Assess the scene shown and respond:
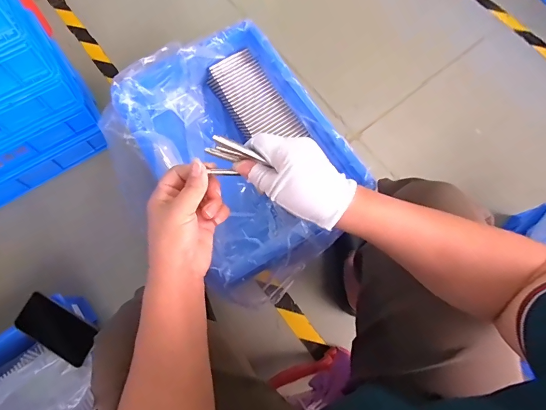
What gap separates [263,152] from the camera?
1.142 ft

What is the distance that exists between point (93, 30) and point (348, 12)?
3.196ft

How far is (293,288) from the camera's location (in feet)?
2.76

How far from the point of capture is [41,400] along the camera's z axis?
0.62 meters

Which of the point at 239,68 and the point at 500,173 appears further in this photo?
the point at 500,173

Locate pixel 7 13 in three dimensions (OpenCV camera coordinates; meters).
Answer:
(-0.404, -0.290, 0.485)

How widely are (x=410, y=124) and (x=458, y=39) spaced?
29.6 centimetres

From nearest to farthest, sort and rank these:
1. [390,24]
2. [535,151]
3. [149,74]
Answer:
[149,74] < [535,151] < [390,24]

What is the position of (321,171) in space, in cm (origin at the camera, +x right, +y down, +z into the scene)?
(4.6, -3.3, 35.6)

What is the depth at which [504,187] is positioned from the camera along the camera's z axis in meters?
1.25

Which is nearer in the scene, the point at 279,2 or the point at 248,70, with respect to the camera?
the point at 248,70

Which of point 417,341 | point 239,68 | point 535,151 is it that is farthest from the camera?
point 535,151

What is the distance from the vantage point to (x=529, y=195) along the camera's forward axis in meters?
1.22

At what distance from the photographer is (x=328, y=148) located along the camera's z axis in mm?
642

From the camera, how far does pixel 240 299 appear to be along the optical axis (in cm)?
82.6

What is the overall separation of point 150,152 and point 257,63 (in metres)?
0.28

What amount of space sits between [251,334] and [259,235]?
29.2 centimetres

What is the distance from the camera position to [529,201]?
1226 millimetres

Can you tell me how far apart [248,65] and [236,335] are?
1.923 feet

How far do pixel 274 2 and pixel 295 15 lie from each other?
0.399 ft

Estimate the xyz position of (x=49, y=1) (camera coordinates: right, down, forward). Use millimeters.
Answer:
(-674, -611, 972)

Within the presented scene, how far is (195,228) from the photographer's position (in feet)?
1.15

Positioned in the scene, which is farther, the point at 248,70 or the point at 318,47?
the point at 318,47
